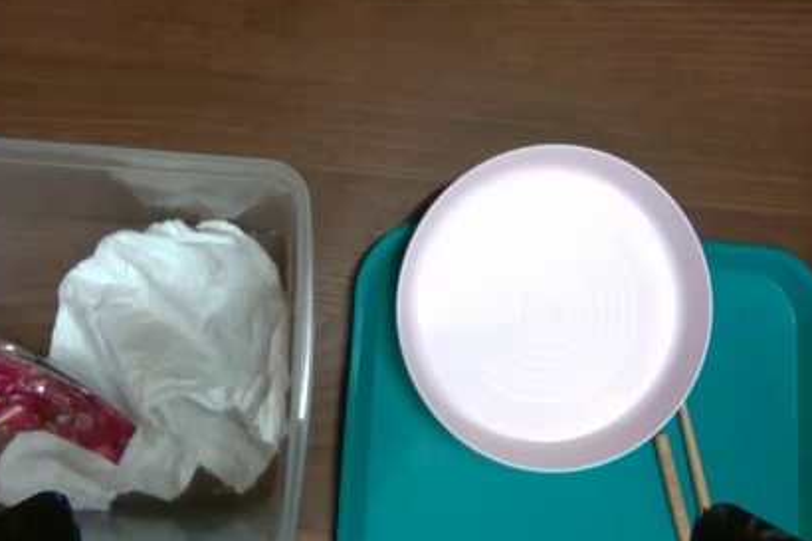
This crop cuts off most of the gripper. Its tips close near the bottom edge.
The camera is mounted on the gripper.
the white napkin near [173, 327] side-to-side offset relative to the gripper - Left 12 centimetres.
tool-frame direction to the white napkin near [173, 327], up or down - Down.
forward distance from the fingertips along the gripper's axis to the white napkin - 24 centimetres.
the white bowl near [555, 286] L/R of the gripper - Right.
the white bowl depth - 39 centimetres.
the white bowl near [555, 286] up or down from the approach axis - Down.
